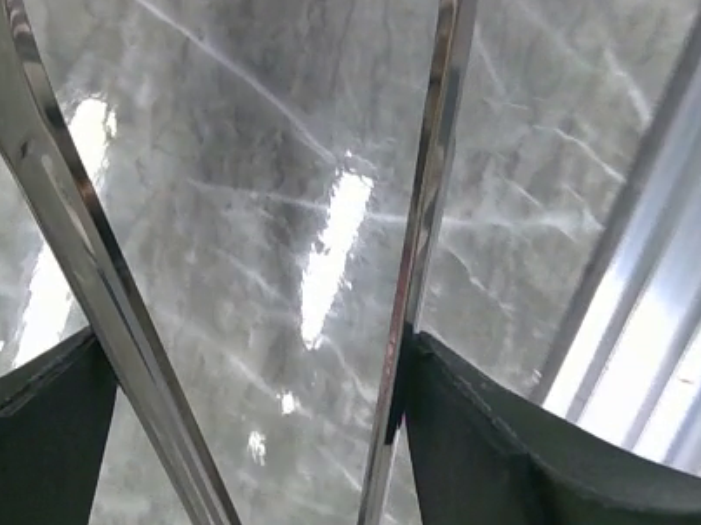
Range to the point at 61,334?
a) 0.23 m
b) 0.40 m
a

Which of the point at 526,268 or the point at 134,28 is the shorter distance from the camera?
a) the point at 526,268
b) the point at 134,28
b

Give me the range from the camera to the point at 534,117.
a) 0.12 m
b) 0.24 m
b

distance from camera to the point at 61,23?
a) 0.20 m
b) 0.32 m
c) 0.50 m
a

